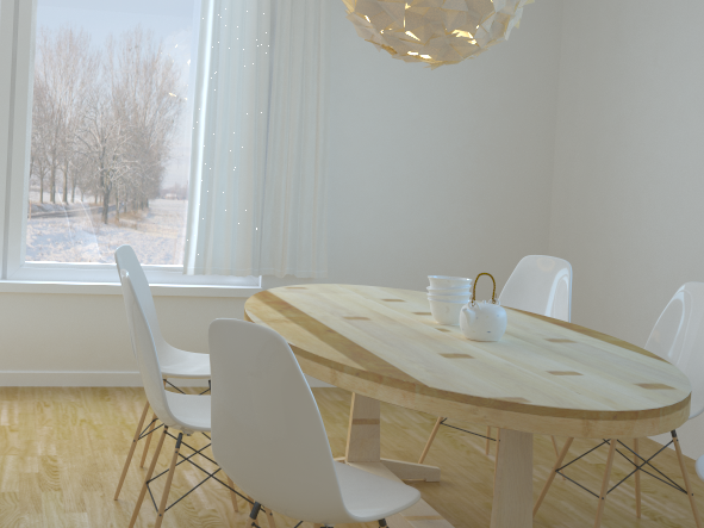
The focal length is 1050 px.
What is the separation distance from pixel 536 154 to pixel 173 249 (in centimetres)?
216

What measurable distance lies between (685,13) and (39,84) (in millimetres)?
3216

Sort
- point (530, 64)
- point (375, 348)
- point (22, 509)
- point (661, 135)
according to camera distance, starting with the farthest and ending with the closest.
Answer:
point (530, 64)
point (661, 135)
point (22, 509)
point (375, 348)

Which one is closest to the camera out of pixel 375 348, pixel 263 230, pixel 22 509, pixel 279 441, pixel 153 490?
pixel 279 441

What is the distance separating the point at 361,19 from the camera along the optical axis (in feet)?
11.0

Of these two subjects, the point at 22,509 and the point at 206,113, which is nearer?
the point at 22,509

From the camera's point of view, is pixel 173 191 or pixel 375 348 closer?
pixel 375 348

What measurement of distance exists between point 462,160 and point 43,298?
8.01 ft

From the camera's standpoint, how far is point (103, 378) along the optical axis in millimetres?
5529

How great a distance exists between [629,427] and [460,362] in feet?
1.83

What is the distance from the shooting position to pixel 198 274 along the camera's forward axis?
5527 mm

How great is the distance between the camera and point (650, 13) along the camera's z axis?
17.4 feet

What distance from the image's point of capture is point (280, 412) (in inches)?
92.1

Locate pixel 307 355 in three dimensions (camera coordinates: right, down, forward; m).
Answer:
(-0.13, 0.26, 3.00)

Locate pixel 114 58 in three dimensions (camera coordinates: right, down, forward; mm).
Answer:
(-1256, -1085, 5452)

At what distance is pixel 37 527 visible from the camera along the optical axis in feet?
11.4

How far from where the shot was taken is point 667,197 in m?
5.18

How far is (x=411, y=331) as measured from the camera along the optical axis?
345 centimetres

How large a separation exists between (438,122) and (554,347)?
283cm

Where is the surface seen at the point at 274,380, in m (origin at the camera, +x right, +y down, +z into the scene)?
(-0.17, 0.25, 2.32)

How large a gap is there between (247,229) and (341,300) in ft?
5.26

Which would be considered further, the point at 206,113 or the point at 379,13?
the point at 206,113

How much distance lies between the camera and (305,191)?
224 inches
